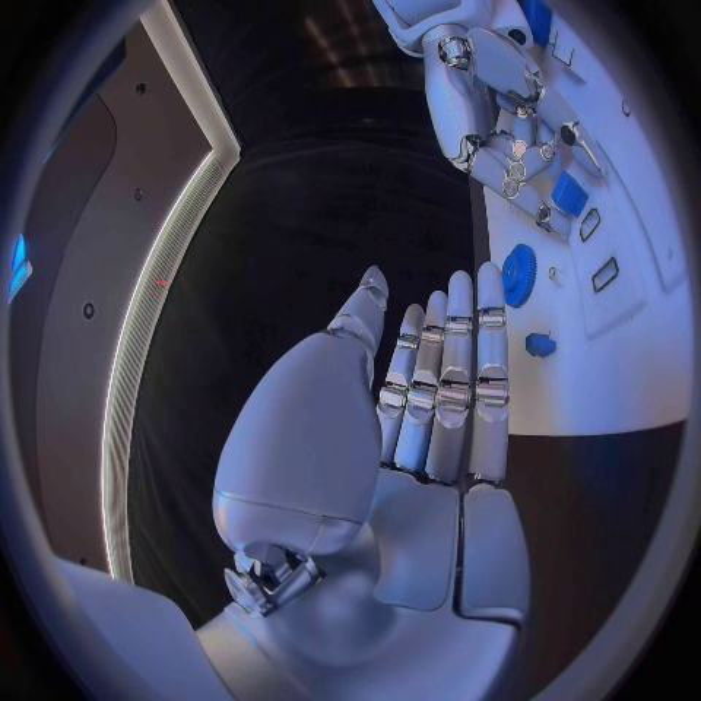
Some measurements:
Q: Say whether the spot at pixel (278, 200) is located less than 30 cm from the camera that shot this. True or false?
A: false
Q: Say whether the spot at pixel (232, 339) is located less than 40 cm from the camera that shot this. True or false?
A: false
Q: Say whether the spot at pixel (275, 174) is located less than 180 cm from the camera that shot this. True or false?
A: true
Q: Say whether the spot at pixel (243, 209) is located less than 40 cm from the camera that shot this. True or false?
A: false
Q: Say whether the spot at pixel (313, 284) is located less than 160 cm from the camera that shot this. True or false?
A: true
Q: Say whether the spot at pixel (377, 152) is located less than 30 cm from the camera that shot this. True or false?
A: false
